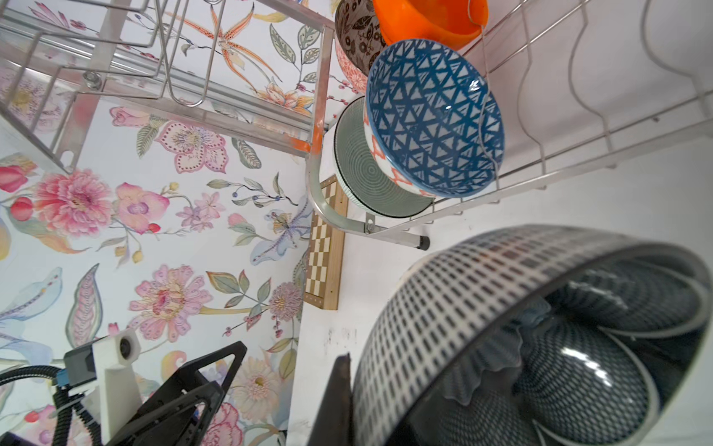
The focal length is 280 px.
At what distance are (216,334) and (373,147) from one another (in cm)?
64.6

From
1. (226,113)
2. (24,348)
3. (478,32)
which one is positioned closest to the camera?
(478,32)

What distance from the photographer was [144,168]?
620mm

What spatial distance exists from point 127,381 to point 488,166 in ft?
1.26

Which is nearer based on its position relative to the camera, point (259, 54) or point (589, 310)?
point (589, 310)

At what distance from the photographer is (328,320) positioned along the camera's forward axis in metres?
0.55

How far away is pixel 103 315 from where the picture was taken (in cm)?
57.2

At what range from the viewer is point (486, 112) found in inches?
8.82

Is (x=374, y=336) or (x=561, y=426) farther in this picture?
(x=561, y=426)

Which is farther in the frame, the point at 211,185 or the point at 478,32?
the point at 211,185

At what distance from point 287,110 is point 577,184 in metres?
0.70

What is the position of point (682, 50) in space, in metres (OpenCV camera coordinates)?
(0.193, -0.095, 0.161)

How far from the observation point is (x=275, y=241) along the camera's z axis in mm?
745

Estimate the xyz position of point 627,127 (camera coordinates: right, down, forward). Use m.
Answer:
(0.177, -0.058, 0.180)

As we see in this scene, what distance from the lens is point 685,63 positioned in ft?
0.53

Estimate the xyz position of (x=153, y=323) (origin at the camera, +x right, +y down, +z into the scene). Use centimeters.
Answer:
(-43.0, 19.9, 60.9)

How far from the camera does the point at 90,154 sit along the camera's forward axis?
0.58 meters

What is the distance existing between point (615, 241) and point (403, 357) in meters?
0.05

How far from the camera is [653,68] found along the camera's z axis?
0.17 m

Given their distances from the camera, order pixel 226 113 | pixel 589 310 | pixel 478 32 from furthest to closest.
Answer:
pixel 226 113
pixel 478 32
pixel 589 310

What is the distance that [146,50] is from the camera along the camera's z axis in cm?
59.6

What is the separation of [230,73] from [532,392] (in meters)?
0.74

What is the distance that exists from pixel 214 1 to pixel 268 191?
15.25 inches
